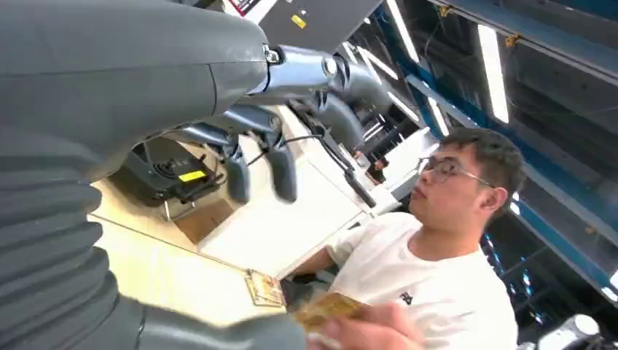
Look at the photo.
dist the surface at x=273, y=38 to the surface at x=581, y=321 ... 183.9 cm
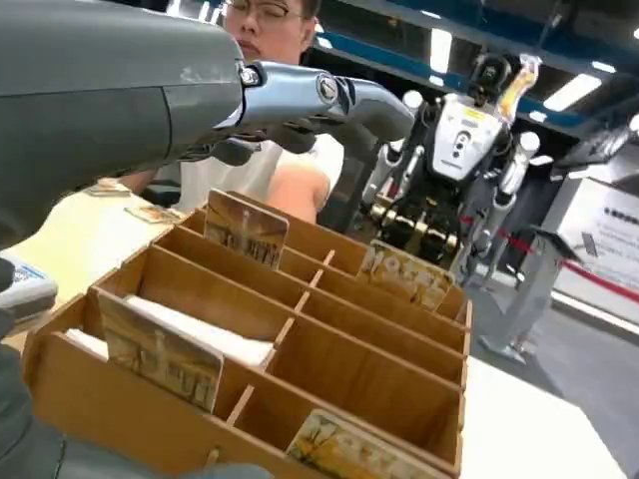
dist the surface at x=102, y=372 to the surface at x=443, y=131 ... 204.3 cm
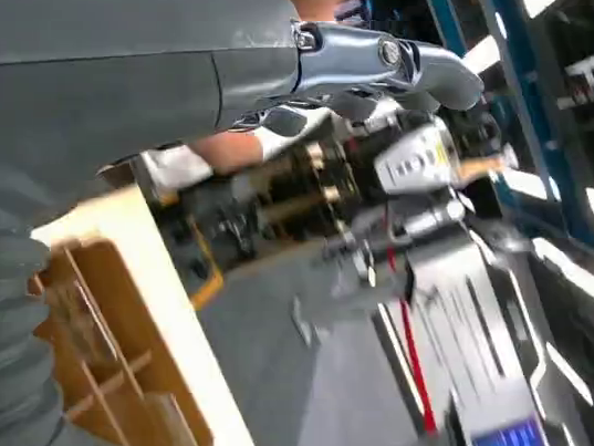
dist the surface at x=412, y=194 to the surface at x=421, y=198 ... 6.8 cm
